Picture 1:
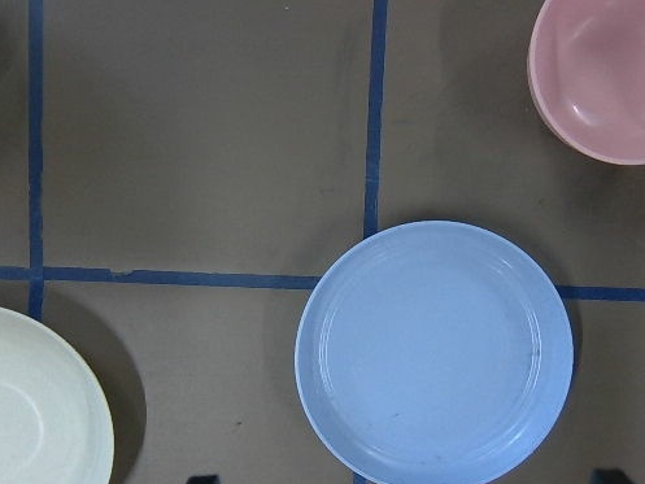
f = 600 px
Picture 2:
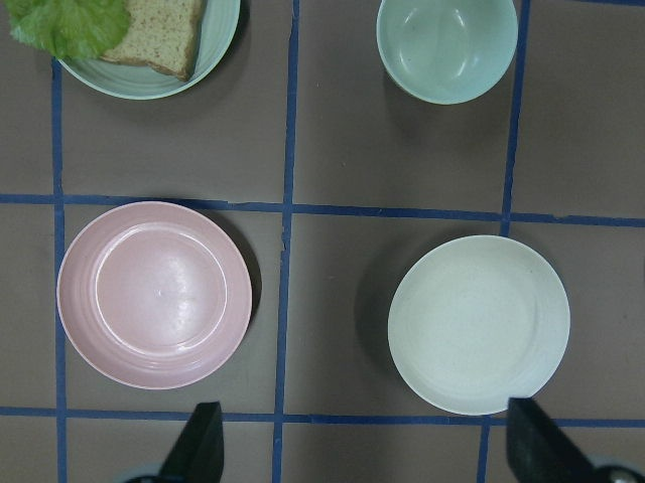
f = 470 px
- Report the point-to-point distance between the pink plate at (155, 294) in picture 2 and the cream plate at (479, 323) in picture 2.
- 36.2 centimetres
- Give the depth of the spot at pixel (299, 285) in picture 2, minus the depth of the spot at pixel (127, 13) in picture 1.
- 7.3 centimetres
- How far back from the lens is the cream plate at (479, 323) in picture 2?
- 52.8 centimetres
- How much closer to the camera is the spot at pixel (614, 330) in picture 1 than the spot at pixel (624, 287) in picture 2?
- 9.3 centimetres
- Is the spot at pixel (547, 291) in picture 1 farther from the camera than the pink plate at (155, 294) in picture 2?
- No
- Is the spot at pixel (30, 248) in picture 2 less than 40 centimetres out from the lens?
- No
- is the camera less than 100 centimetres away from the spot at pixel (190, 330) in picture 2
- Yes
